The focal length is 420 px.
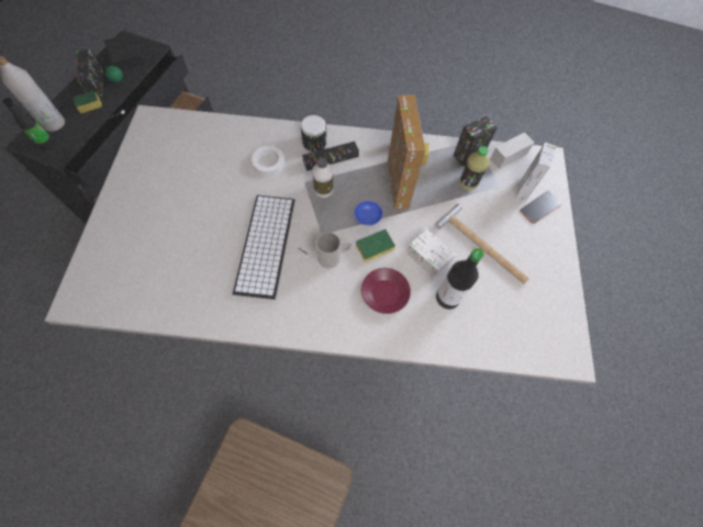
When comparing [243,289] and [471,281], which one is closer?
[471,281]

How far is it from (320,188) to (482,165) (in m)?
0.53

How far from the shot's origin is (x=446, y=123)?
2604mm

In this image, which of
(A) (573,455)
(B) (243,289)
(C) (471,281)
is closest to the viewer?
(C) (471,281)

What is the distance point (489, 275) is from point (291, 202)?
679mm

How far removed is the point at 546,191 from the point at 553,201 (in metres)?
0.04

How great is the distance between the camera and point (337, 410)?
1.87m

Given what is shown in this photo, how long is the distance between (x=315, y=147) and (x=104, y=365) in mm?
1397

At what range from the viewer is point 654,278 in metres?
2.19

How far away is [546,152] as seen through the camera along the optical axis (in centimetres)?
129.9

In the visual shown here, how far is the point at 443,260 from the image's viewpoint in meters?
1.27

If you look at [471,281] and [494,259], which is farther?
[494,259]

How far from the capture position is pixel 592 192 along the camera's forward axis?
7.910ft

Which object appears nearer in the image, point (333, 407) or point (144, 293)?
point (144, 293)

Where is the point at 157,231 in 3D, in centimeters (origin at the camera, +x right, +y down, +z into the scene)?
(-62.3, -10.4, 135.3)

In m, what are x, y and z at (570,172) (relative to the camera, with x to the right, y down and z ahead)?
(1.284, -0.531, 2.467)

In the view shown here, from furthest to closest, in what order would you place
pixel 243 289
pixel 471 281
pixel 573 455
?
pixel 573 455
pixel 243 289
pixel 471 281

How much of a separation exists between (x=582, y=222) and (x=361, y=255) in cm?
161.0

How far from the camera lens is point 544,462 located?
70.83 inches

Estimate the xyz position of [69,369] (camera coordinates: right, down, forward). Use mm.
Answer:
(-1277, 481, 1909)

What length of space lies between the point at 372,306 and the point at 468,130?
663mm

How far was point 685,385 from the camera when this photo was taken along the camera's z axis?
6.417 ft

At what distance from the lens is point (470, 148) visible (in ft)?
4.63
